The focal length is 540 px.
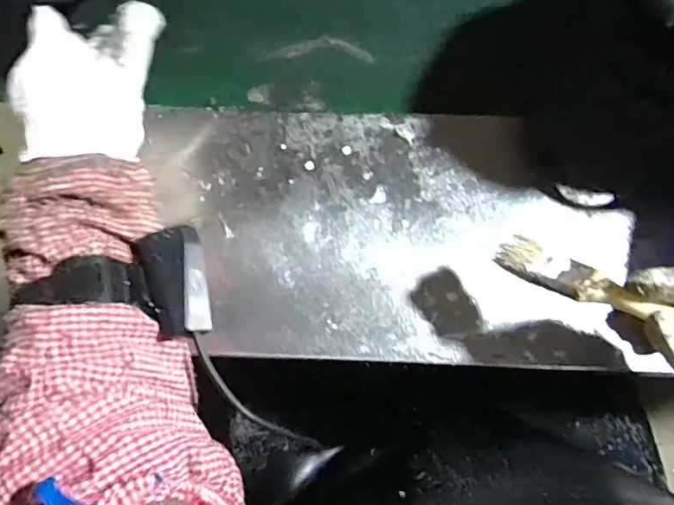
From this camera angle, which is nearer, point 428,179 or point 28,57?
point 28,57

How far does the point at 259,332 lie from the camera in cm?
44.8

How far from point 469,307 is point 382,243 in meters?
0.089

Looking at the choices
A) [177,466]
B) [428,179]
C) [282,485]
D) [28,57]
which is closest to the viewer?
[177,466]

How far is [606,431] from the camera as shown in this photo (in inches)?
23.13

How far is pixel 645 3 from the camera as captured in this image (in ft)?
1.139

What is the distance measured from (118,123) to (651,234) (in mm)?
435

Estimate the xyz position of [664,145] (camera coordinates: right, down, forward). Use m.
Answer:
(0.245, -0.080, 0.393)

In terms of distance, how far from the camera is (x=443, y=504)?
31.5cm

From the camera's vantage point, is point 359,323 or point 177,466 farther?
point 359,323

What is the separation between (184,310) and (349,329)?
0.147 m

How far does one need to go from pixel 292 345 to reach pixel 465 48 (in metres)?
0.328

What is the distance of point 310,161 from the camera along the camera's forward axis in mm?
480

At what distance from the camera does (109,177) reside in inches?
14.06

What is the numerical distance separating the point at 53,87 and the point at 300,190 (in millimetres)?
197

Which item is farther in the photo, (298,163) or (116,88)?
(298,163)

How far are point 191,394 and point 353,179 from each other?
0.222 metres

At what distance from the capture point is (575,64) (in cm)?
42.9

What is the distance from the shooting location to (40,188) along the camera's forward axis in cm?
34.1

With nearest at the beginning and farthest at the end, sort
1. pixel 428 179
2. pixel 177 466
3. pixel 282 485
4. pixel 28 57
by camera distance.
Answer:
pixel 177 466, pixel 28 57, pixel 428 179, pixel 282 485

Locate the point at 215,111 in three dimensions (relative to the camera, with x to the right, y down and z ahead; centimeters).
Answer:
(-10.9, -12.8, 49.8)

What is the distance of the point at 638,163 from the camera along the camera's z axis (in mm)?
421

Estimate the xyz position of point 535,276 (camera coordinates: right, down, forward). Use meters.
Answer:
(0.134, 0.016, 0.359)
